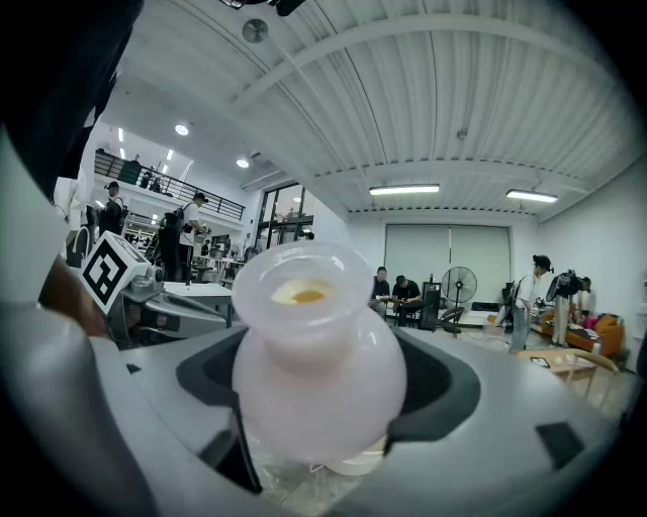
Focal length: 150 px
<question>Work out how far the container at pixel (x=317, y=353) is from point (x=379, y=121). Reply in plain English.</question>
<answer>Point (x=379, y=121) lies at a distance from the container at pixel (x=317, y=353) of about 2.24m.</answer>
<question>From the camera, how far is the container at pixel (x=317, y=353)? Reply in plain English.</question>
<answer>The container at pixel (x=317, y=353) appears at a camera distance of 0.05m.</answer>
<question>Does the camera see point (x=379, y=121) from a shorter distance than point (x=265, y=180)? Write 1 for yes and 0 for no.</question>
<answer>1</answer>
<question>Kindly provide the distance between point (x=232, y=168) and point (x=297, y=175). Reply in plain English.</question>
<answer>A string stretched from point (x=232, y=168) to point (x=297, y=175) would measure 5.87m.</answer>
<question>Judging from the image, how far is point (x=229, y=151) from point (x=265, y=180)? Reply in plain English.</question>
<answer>From point (x=229, y=151) to point (x=265, y=180) it is 2.09m.</answer>
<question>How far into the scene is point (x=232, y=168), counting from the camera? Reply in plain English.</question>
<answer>The z-distance from the camera to point (x=232, y=168) is 5.98m.</answer>
